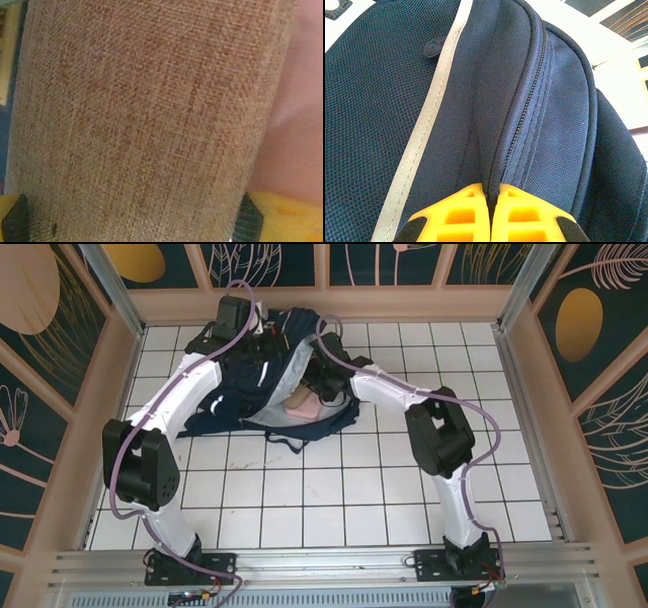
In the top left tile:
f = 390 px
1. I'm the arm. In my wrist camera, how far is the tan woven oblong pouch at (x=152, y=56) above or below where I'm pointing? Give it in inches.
Up: 1.5 inches
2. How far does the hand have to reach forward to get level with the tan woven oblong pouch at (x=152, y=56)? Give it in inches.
0.2 inches
